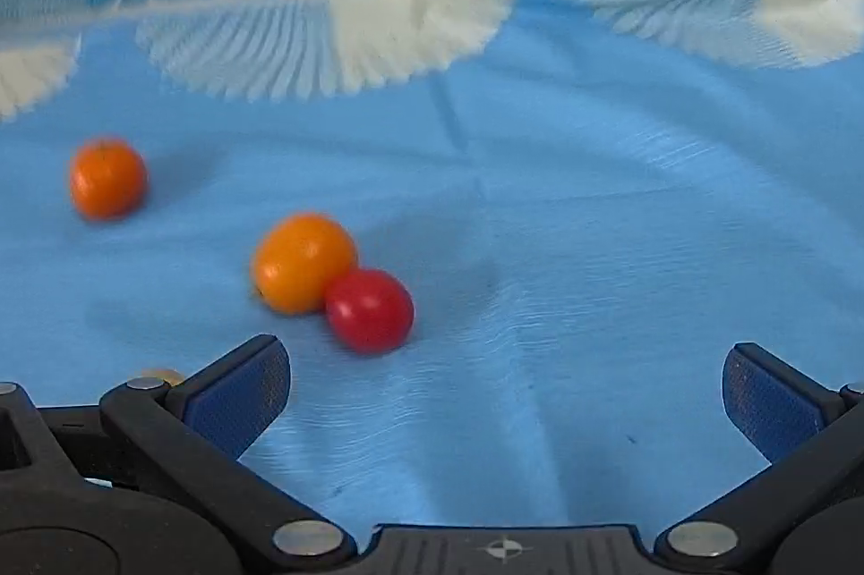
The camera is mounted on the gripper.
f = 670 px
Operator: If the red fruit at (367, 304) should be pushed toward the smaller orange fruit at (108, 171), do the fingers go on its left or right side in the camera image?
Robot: Right.
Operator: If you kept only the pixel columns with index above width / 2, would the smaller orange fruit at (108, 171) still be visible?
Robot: No.
